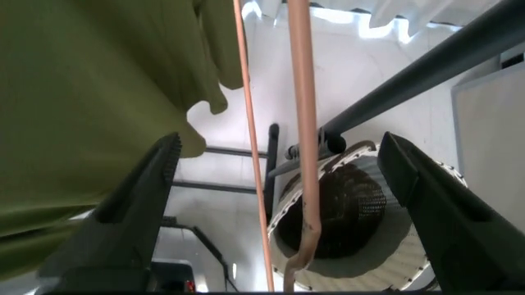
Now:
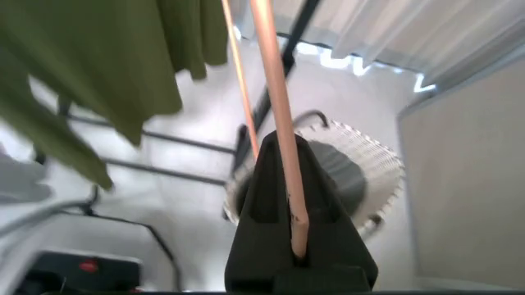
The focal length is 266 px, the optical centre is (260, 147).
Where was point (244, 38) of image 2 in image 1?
[265, 15]
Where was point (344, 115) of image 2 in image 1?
hidden
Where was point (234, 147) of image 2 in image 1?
[265, 150]
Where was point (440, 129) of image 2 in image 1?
[511, 109]
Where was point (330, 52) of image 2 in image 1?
[368, 18]
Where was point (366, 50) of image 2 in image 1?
[415, 12]
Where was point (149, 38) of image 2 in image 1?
[156, 120]
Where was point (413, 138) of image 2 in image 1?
[473, 117]
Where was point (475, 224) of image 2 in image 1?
out of view
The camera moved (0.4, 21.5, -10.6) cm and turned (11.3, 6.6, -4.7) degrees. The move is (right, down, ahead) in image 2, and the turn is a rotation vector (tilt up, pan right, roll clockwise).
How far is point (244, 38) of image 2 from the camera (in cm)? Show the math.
In image 1: (265, 15)
Lens distortion: small
With the camera's turn undone = (265, 15) rotated by (-11.3, -6.6, 4.7) degrees = (243, 75)
Disparity in y = 75 - 38 = 37 px
Pixels from centre = 75 - 147 = -72 px
Depth = (focal length · move down - pixels from centre · move ahead) / disparity = (266 · 21.5 - (-72) · (-10.6)) / 37 = (5719 - 763.2) / 37 = 4955.8 / 37 = 133.9 cm
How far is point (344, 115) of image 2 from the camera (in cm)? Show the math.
In image 1: hidden, so can't triangulate
Depth by eye ≈ 134.2 cm
